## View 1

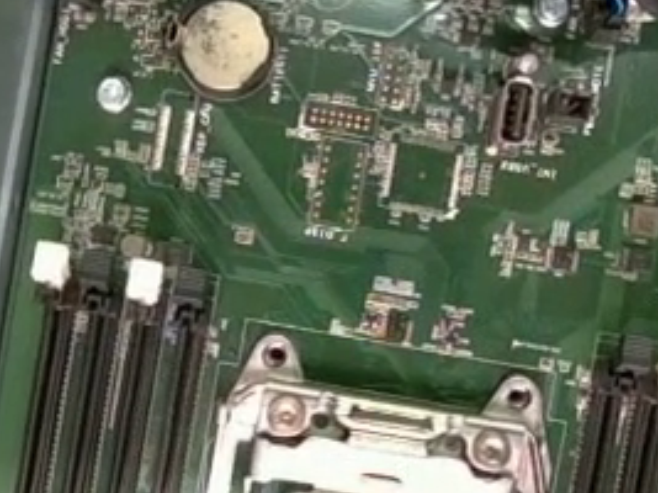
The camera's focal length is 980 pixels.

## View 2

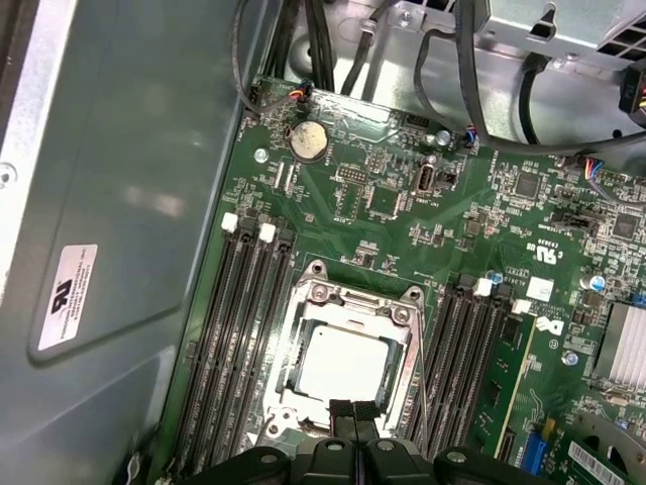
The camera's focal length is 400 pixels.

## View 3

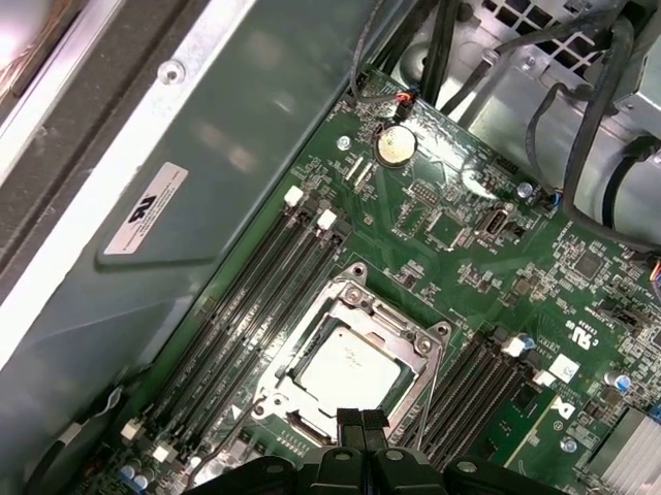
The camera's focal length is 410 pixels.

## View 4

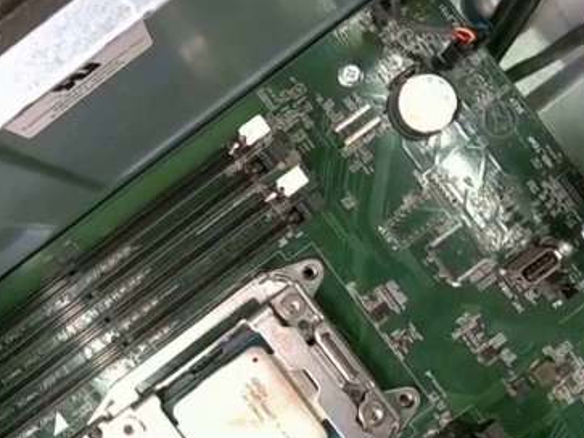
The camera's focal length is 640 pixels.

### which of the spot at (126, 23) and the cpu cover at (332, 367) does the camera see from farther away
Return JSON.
{"result": "cpu cover at (332, 367)"}

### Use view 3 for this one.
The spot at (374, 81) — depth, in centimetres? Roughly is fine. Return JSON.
{"result_cm": 22}

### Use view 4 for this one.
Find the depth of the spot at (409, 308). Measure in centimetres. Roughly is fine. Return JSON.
{"result_cm": 23}

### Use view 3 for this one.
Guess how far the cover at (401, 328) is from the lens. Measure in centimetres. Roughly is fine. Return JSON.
{"result_cm": 22}

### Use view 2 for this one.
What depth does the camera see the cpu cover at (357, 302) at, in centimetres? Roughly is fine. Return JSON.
{"result_cm": 22}

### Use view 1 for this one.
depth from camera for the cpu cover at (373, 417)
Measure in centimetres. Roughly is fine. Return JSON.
{"result_cm": 21}

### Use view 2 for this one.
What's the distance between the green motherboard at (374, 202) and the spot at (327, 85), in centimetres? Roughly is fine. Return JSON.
{"result_cm": 8}

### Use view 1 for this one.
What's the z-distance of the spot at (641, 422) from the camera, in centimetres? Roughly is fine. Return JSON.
{"result_cm": 22}

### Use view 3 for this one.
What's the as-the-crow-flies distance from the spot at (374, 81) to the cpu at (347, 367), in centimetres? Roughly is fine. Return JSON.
{"result_cm": 15}

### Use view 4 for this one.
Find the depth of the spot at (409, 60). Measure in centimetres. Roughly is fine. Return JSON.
{"result_cm": 23}

